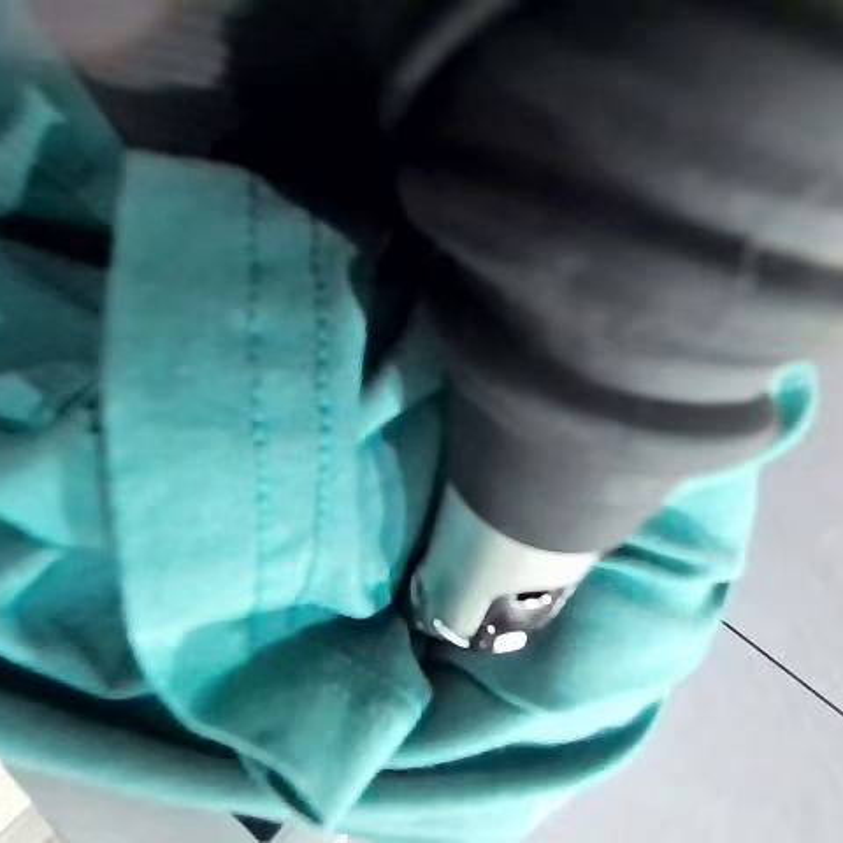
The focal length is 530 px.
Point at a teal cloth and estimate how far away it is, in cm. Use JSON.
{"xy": [136, 492], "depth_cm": 7.4}
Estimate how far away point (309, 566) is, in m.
0.08
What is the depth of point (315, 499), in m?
0.08
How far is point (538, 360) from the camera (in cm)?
6.6
